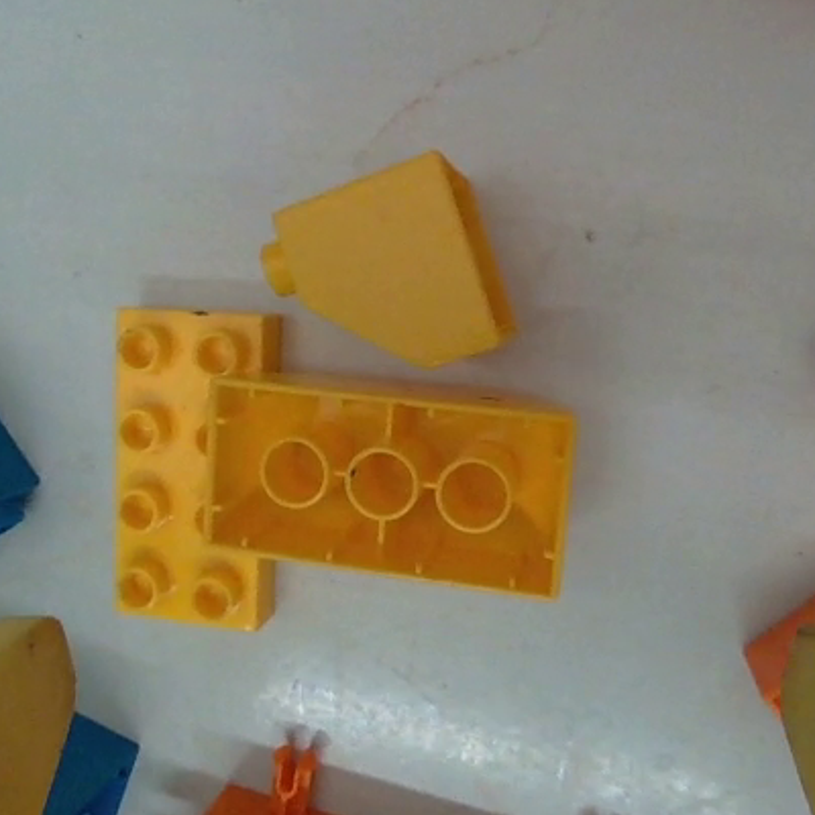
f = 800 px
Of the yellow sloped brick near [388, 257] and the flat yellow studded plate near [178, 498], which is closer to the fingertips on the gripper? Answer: the yellow sloped brick
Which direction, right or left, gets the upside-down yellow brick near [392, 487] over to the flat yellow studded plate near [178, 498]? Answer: left
